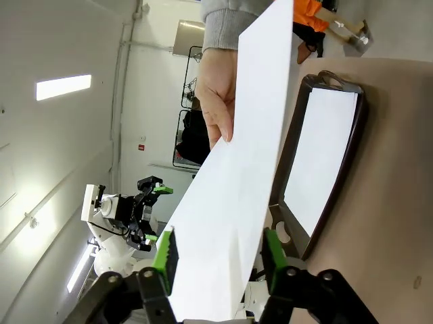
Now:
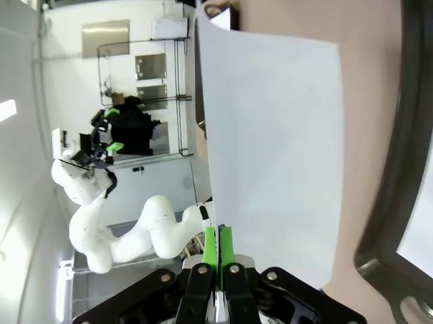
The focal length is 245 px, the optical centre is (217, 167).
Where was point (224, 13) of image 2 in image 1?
[347, 93]
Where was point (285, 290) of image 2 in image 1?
on the gripper
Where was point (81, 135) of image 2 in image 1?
[121, 198]
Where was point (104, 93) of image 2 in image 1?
[186, 95]
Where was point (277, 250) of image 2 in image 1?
out of view
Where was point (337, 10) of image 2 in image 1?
out of view
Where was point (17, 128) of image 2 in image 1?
[88, 103]
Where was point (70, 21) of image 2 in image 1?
[168, 12]
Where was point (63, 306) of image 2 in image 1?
[76, 281]
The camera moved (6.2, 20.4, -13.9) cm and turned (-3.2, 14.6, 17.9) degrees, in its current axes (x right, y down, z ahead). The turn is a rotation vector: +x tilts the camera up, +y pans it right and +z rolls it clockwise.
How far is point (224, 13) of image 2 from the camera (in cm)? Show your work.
In image 1: (347, 93)
Lens distortion: too large to triangulate
Estimated depth ≈ 56.6 cm
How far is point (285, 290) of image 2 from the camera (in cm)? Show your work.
In image 1: it moves with the camera, so can't triangulate
Estimated depth ≈ 8.3 cm
